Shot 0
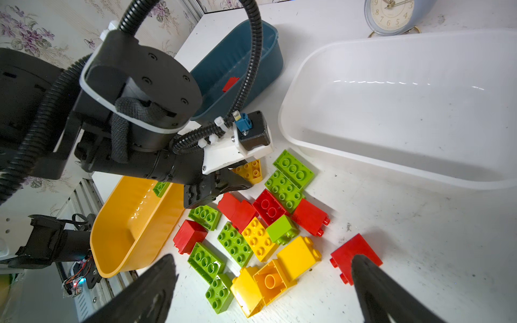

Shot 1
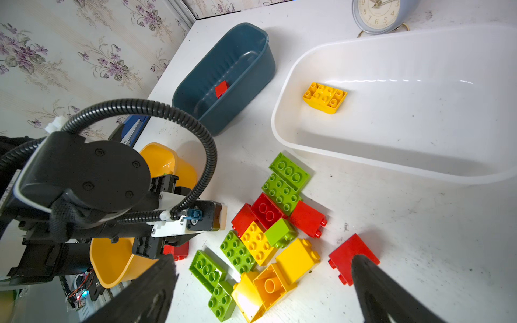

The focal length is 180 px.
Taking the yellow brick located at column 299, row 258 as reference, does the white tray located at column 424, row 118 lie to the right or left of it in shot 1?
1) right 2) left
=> 1)
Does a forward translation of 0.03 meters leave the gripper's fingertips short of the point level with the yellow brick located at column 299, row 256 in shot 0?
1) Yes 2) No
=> 1)
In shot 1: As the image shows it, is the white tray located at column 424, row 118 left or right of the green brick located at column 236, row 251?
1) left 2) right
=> 2)
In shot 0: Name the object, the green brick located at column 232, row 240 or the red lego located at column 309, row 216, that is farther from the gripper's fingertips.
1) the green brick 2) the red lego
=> 1)
